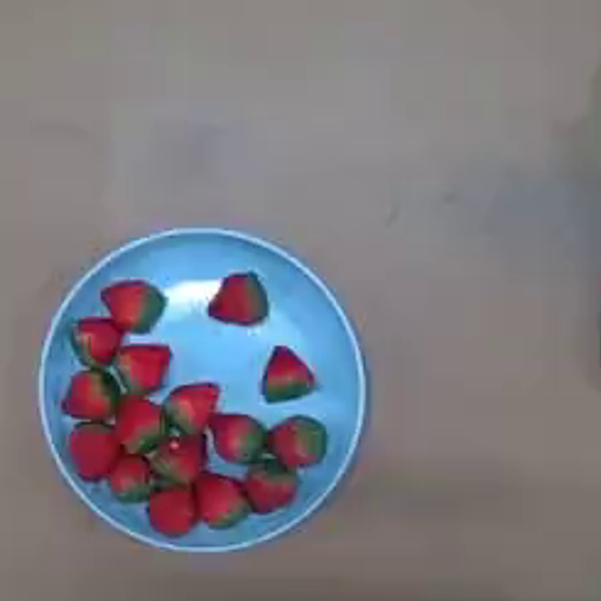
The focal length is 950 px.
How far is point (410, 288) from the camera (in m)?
0.58
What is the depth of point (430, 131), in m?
0.57
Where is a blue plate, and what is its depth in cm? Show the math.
Location: (315, 305)
Endpoints: (40, 391), (366, 391)
Size in pixels = 366 - 40 = 326 px
Physical size ≈ 20.0 cm
Distance from the camera = focal length × physical size / size in pixels = 950 × 20.0 / 326 = 58.3 cm
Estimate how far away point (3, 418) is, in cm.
61.2
